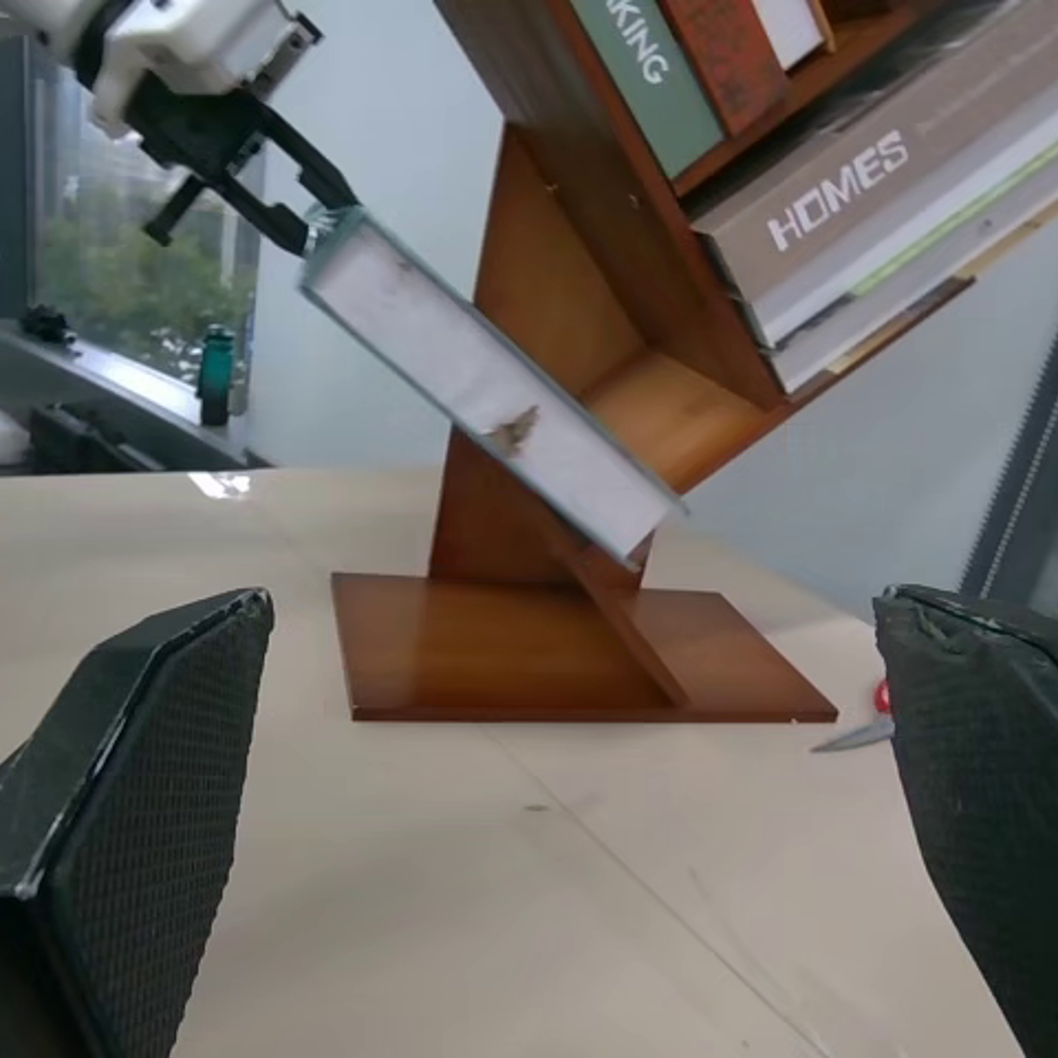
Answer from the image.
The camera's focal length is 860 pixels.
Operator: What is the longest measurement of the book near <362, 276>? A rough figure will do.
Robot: 19 cm.
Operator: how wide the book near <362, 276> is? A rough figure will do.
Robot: 4 cm.
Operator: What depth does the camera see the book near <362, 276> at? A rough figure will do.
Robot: 32 cm.
